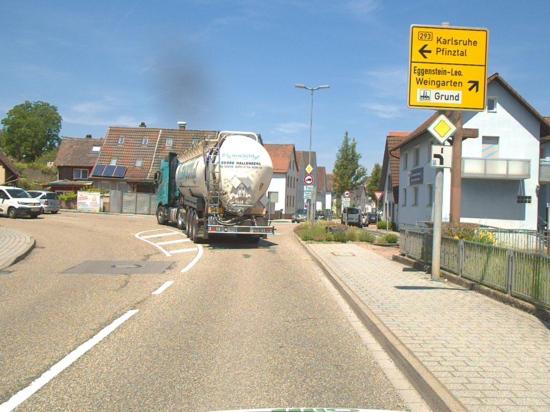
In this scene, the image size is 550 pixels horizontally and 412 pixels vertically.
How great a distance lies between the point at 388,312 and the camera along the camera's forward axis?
23.8 ft

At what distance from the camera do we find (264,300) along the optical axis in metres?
9.02

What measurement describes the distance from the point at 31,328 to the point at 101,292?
2931mm

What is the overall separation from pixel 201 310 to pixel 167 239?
14.7 m

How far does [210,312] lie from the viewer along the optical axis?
7.95 meters

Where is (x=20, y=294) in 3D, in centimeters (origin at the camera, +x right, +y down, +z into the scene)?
(-427, 142, 942)

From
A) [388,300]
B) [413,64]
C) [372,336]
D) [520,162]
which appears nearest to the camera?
[372,336]

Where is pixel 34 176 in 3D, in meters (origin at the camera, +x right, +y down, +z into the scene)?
(-30.67, -3.57, 71.56)

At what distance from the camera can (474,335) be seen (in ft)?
19.6

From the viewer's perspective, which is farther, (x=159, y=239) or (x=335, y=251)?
(x=159, y=239)

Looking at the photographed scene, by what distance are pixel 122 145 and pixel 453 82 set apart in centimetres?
4952

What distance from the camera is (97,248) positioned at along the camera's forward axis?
18423 millimetres

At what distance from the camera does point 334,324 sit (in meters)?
7.21

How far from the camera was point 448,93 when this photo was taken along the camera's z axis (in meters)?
10.4

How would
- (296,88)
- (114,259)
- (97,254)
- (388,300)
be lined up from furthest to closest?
1. (296,88)
2. (97,254)
3. (114,259)
4. (388,300)

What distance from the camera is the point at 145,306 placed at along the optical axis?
27.7 ft

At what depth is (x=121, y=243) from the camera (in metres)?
20.3

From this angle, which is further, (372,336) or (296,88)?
(296,88)

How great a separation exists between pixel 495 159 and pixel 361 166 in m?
21.8

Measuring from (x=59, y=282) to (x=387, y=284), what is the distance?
6312mm

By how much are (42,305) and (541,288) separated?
23.6ft

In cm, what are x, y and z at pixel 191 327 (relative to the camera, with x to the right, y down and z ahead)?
(-105, 146, 703)

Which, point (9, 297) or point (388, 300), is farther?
point (9, 297)
